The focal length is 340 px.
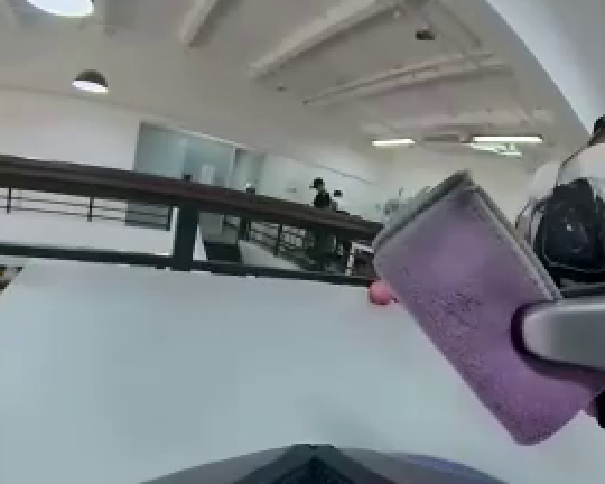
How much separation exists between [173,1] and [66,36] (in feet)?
6.572

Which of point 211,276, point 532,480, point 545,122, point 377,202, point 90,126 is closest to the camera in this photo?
point 532,480

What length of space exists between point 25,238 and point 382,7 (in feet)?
20.791

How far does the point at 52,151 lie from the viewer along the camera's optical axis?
16.633ft

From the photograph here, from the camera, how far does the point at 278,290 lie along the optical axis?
901 millimetres

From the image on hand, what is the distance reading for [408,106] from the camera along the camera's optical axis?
5954 millimetres

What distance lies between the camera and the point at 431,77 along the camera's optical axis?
4.574 metres

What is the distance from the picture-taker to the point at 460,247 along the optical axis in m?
0.150

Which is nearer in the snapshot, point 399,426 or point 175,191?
point 399,426

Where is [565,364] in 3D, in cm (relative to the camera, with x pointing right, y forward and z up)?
(11.7, 12.1, -5.1)

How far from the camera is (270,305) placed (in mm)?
751

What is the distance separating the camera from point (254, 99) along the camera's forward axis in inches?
255.81

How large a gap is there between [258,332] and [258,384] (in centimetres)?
17.4

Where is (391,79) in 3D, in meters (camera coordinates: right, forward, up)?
(1.383, 5.094, 2.600)

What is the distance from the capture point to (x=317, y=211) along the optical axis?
1.155 metres

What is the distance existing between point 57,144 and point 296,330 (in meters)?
6.417

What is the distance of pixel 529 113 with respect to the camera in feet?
14.547

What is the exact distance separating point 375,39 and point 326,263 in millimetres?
3301

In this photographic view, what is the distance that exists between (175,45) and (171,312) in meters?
6.541

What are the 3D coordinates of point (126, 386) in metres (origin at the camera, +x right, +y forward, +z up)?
(-0.198, 0.332, -0.158)

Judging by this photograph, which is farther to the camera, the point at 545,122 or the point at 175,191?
the point at 545,122

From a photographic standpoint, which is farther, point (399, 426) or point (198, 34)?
point (198, 34)

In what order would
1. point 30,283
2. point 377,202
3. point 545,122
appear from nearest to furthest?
point 30,283 < point 545,122 < point 377,202
